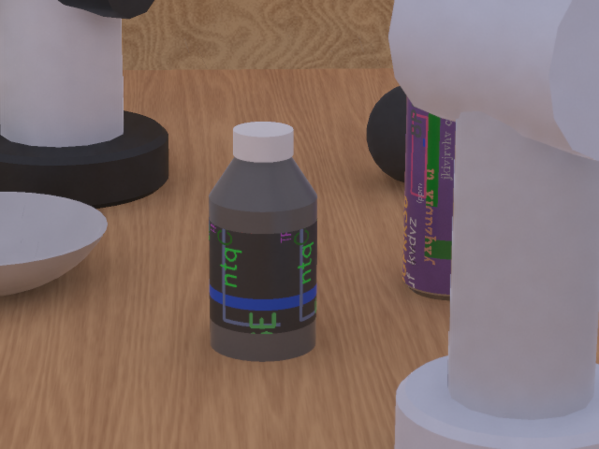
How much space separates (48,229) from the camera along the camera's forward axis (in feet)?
3.657

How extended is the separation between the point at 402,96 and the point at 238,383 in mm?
355

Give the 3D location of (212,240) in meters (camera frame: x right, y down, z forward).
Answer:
(-0.043, 0.008, 0.956)

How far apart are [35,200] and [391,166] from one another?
244 millimetres

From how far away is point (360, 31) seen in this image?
1.670m

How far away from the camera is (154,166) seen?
4.022 feet

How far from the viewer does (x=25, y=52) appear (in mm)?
1197

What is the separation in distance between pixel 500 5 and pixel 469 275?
0.119 m

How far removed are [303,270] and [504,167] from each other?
202 mm

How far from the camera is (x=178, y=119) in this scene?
4.656 ft

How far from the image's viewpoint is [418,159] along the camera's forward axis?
1.028m

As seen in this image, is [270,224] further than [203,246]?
No

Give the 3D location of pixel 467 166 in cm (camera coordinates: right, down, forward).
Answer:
(6.9, -2.4, 78.9)

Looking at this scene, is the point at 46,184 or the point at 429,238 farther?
the point at 46,184

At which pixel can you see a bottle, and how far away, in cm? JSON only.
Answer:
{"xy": [263, 250], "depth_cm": 94.1}

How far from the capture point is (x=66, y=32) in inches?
46.87

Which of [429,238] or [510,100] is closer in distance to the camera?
[510,100]

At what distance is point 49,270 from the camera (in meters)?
1.027
